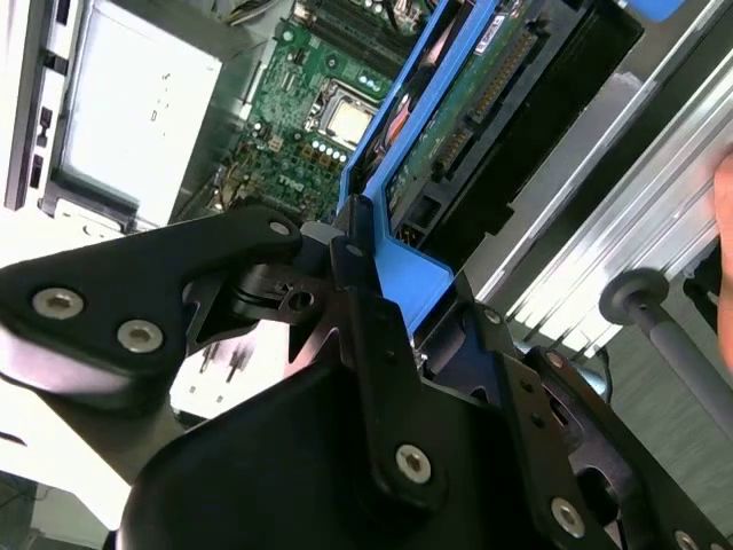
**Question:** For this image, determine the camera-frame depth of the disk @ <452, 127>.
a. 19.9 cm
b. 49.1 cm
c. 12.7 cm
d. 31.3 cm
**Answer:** c

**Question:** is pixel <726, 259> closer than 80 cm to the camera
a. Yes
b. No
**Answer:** a

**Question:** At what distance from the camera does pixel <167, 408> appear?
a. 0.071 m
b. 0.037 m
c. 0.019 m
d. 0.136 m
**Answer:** a

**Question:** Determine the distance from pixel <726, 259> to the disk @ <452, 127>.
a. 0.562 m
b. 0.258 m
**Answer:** a

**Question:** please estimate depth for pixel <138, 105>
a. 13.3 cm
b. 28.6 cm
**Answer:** b

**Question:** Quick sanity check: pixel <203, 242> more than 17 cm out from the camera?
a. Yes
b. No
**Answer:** b

